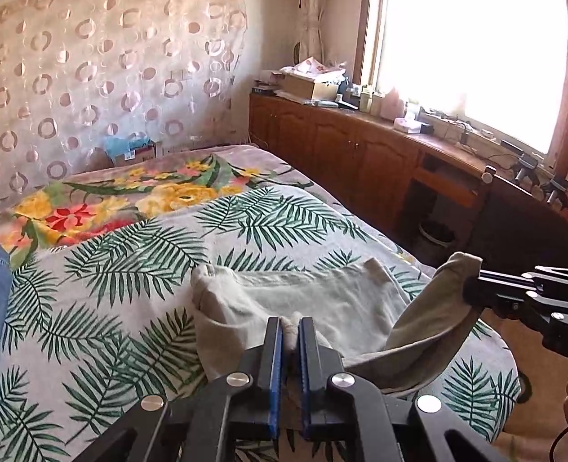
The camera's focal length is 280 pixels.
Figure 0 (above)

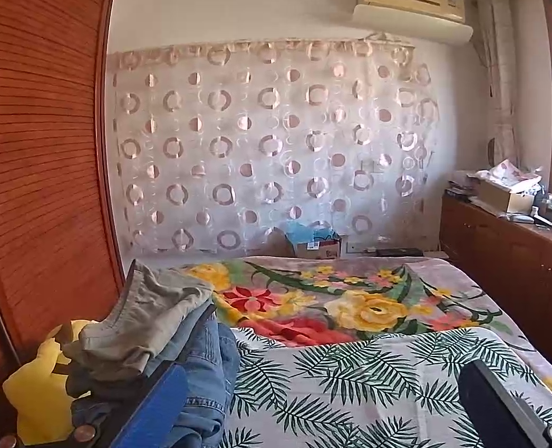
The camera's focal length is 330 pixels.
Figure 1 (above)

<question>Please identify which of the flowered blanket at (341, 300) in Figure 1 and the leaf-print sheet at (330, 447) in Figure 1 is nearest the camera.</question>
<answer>leaf-print sheet</answer>
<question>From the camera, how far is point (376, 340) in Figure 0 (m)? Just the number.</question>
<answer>0.23</answer>
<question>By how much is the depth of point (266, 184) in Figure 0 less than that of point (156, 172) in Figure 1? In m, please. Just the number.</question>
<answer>0.98</answer>
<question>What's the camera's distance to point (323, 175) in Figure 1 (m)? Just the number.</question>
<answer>2.14</answer>
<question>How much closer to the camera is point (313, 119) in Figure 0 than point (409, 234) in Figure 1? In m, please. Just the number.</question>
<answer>0.58</answer>
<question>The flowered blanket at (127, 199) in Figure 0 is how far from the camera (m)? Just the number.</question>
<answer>0.96</answer>
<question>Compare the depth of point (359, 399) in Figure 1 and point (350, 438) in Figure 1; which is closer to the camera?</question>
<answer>point (350, 438) in Figure 1</answer>
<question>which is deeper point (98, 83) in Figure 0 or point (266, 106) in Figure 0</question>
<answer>point (266, 106) in Figure 0</answer>
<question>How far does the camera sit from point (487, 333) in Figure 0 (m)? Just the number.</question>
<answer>0.24</answer>
